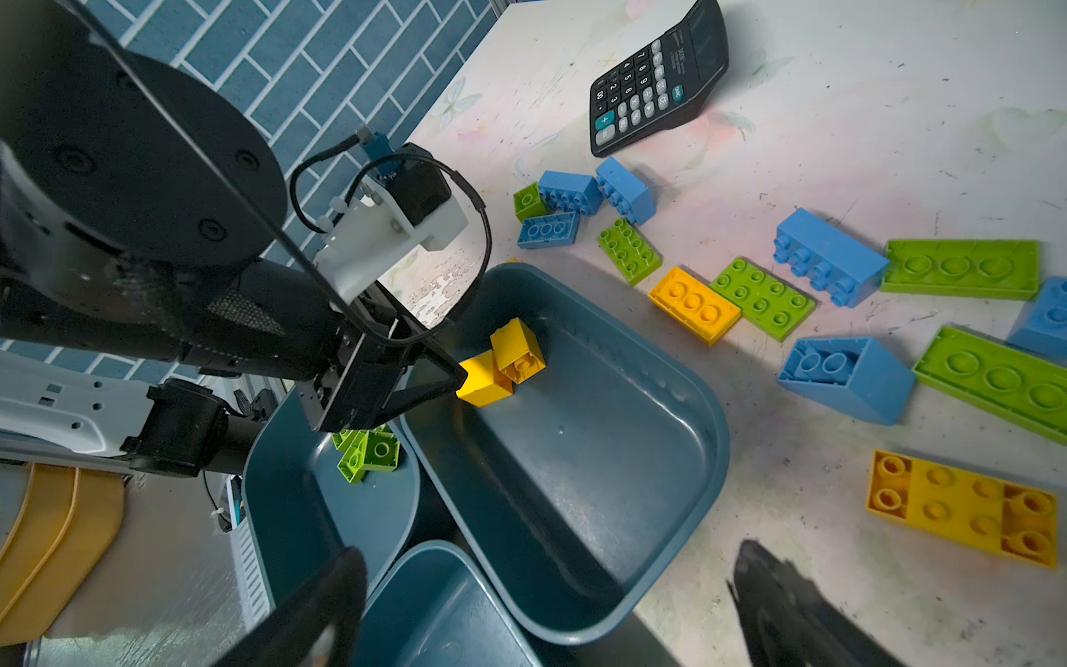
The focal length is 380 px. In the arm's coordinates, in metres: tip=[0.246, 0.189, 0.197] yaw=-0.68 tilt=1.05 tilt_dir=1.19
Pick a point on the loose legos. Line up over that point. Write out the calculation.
Loose legos: at (762, 298)
Going straight down, the gripper lands at: (645, 566)
Offset right in the picture ≈ 0.094 m
Offset up in the picture ≈ 0.156 m
Picture right, in the arm's axes = (cos(yaw), sin(yaw)) = (cos(-0.68), sin(-0.68)) = (0.778, -0.629)
Picture up, in the arm's axes = (-sin(yaw), cos(yaw)) = (0.629, 0.778)
Move = offset right × picture right + offset up × picture up = 0.094 × (0.778, -0.629) + 0.156 × (0.629, 0.778) = (0.171, 0.062) m
Target = tip + move = (0.246, 0.189) + (0.171, 0.062) = (0.417, 0.251) m
Distance to move = √(0.171² + 0.062²) = 0.182 m
Already lined up (within 0.02 m)? 0.182 ≥ 0.02, so no
